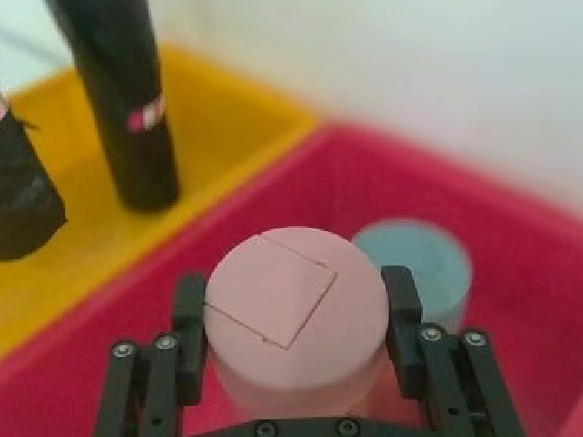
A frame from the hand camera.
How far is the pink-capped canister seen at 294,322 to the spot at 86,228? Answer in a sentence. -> Going straight from the pink-capped canister seen at 294,322 to the spot at 86,228 covers 27.0 centimetres.
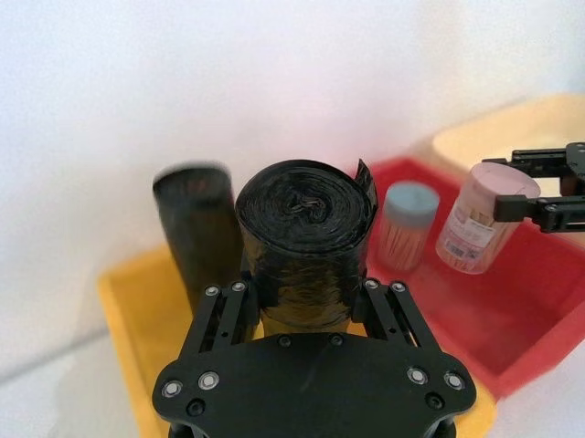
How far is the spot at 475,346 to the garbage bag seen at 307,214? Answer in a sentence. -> Going straight from the spot at 475,346 to the garbage bag seen at 307,214 covers 26.7 centimetres.
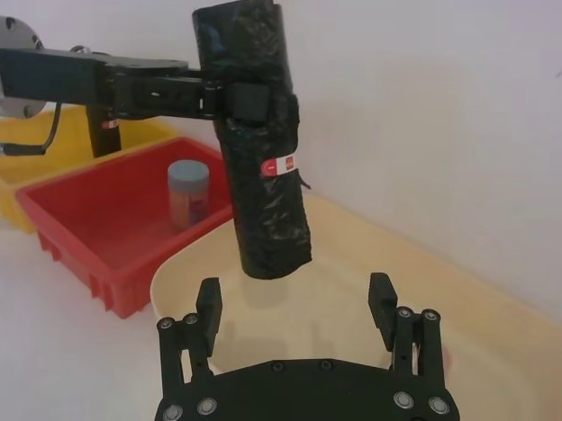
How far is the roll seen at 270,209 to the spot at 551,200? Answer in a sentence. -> Going straight from the roll seen at 270,209 to the spot at 551,200 covers 25.7 centimetres.
